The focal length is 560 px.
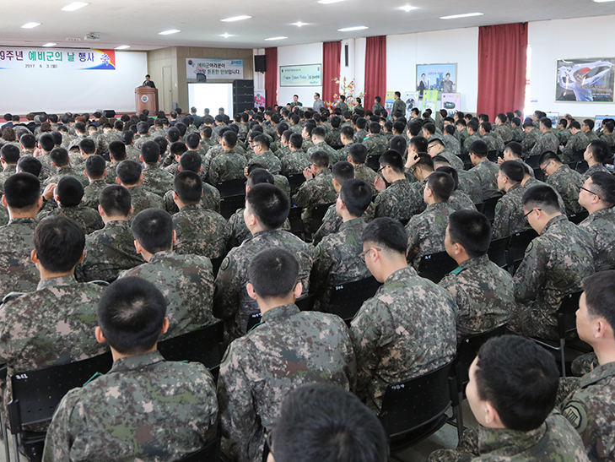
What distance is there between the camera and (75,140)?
939 centimetres

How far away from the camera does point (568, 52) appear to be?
44.9ft

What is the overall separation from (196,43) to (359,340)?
66.6ft

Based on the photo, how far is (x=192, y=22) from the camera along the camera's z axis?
46.9 feet

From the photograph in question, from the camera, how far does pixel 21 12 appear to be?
12261mm

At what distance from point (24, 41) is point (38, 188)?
19.1 meters

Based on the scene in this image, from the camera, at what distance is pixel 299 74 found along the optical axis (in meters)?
21.9

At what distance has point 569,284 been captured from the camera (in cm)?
337

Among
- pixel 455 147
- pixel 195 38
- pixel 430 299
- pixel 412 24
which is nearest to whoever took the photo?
pixel 430 299

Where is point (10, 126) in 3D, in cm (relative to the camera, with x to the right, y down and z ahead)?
(-534, -189, 1039)

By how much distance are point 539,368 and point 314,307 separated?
2339mm

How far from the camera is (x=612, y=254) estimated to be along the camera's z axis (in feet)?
12.6

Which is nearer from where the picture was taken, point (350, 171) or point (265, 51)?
point (350, 171)

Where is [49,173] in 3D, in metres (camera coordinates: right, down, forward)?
(-3.21, -0.72, 7.16)

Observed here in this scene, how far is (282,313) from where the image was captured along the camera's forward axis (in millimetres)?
2203

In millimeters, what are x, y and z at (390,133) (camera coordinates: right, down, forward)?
(1689, -1977, 11280)

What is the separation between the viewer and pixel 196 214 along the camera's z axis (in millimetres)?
4176

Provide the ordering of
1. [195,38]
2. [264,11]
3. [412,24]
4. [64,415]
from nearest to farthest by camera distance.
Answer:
1. [64,415]
2. [264,11]
3. [412,24]
4. [195,38]

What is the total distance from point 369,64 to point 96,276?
16673 mm

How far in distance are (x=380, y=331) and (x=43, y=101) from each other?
23083 millimetres

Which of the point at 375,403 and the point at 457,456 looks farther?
the point at 375,403

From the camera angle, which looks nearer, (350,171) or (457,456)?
(457,456)

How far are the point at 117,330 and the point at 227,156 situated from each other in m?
5.81
